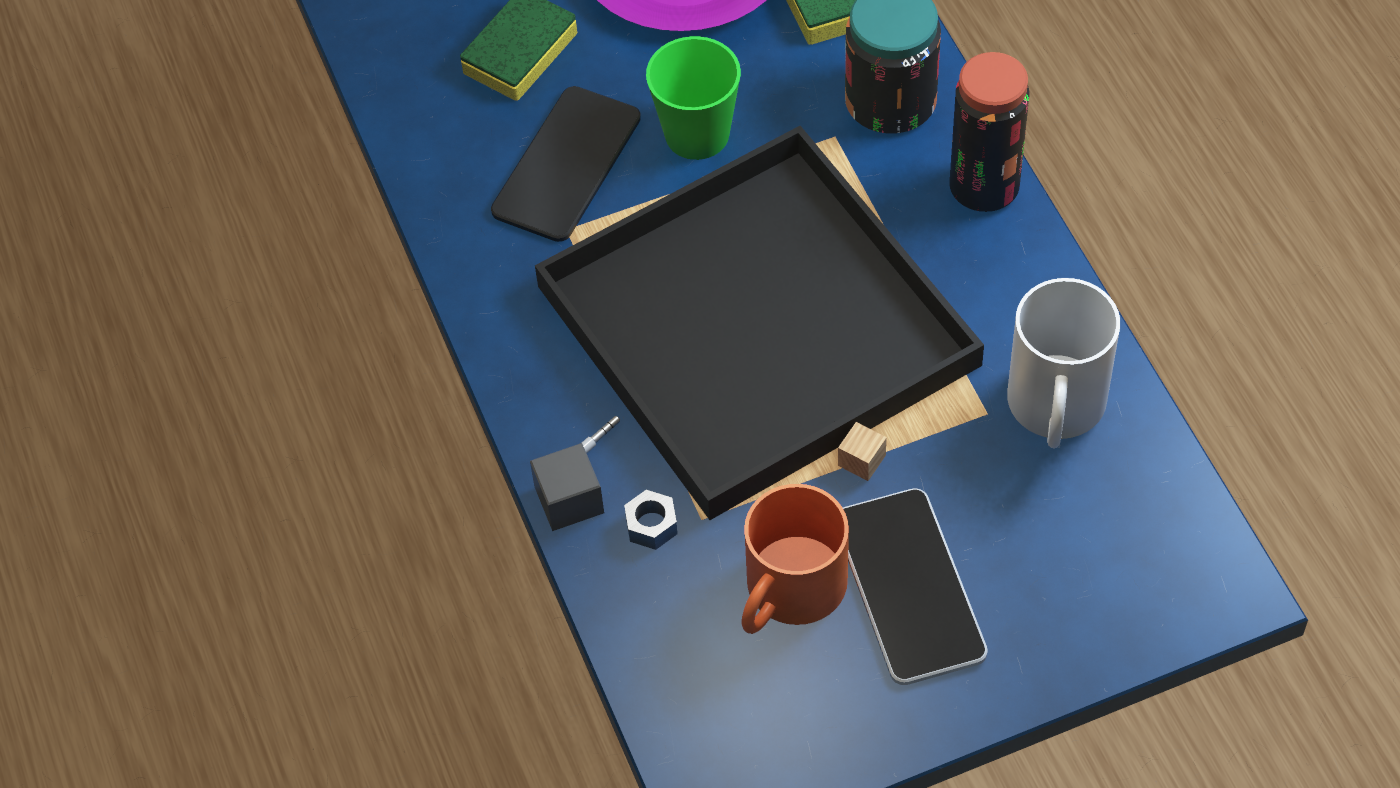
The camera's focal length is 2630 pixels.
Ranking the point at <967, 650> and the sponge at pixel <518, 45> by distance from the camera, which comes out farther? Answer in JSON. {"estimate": "sponge at pixel <518, 45>"}
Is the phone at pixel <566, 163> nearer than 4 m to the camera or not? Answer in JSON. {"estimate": true}
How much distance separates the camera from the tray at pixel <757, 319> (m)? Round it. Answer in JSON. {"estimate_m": 2.2}
